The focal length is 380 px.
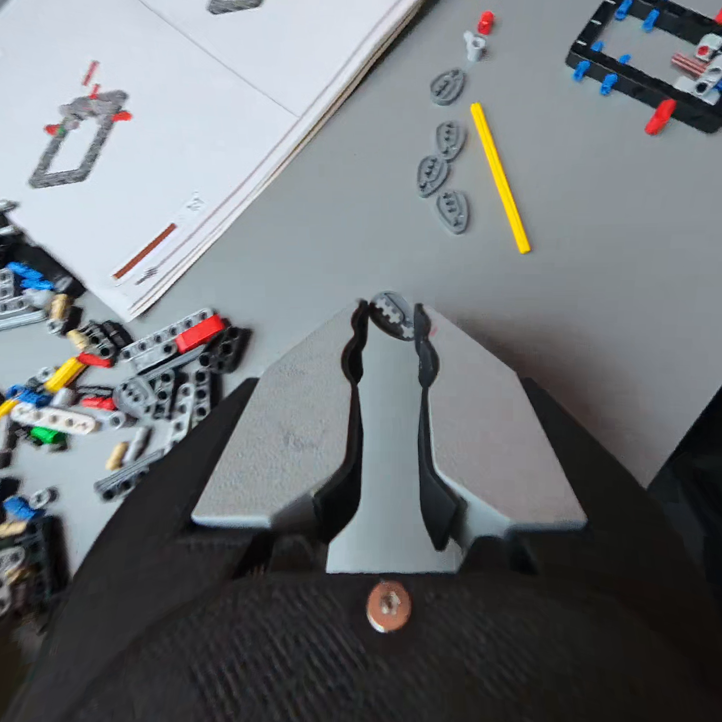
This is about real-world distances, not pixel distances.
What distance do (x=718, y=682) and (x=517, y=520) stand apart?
0.028m

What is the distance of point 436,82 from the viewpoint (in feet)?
0.646

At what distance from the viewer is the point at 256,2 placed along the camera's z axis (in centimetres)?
21.3

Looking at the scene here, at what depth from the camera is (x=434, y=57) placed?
0.202 metres

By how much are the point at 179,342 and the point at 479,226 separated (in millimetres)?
158

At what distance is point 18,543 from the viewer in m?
0.185

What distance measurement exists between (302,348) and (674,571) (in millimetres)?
89

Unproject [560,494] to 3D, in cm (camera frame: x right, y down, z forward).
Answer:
(3.6, 2.4, 6.6)

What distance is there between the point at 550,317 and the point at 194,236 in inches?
7.28

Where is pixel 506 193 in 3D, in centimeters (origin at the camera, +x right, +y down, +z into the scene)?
(7.5, -8.6, 18.3)

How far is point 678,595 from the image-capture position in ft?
0.172

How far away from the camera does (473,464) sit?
73mm

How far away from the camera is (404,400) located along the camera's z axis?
0.180 meters

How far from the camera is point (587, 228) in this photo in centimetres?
18.0

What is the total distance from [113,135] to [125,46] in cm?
5.6

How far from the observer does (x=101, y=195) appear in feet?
0.689

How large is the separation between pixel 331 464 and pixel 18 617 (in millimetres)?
192

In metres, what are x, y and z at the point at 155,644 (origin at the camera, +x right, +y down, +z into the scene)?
(-0.025, 0.034, 0.051)
